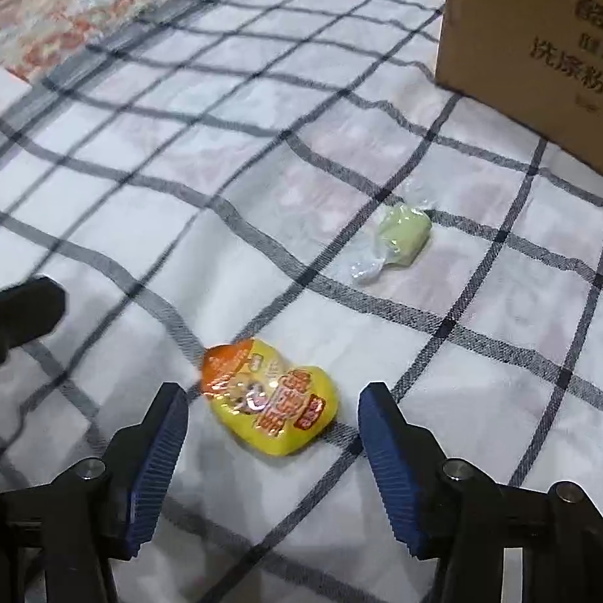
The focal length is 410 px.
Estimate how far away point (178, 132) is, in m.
0.217
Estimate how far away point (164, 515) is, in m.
0.126
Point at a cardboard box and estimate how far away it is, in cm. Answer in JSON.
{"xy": [574, 39], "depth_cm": 12.4}
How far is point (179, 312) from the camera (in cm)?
16.2
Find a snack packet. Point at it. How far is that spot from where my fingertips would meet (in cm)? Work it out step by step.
Where the fingertips would meet: at (276, 393), depth ≈ 12.9 cm
Snack packet: at (275, 406), depth ≈ 12.4 cm
Forward = object depth - fingertip depth = 12.4 - 12.9 = -0.5 cm
Right of the fingertips ≈ 0.0 cm
Down from the fingertips ≈ 0.3 cm
Distance = sqrt(forward^2 + right^2 + down^2) = sqrt((-0.5)^2 + 0.0^2 + 0.3^2) = 0.6 cm
